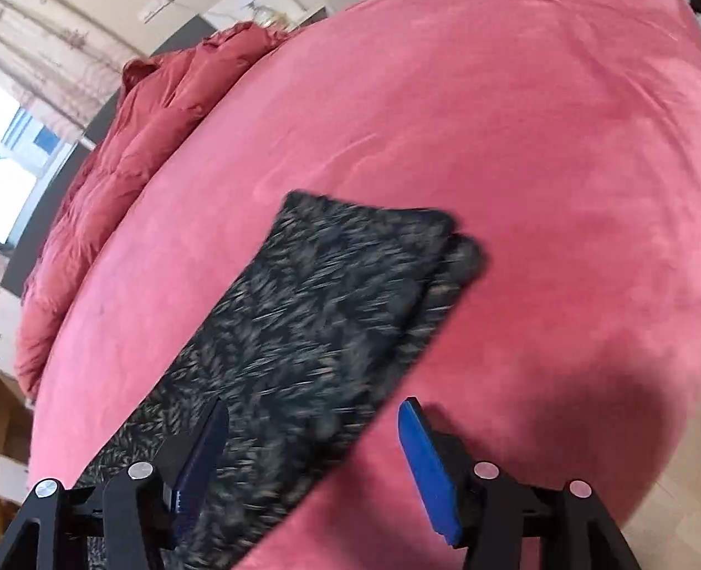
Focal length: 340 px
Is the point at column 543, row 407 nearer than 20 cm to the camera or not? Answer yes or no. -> Yes
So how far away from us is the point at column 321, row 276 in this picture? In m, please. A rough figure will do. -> About 0.19 m
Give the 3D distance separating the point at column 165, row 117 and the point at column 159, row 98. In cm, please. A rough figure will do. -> About 33 cm
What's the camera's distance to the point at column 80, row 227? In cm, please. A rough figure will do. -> About 88 cm
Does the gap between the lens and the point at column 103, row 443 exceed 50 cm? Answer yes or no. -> No
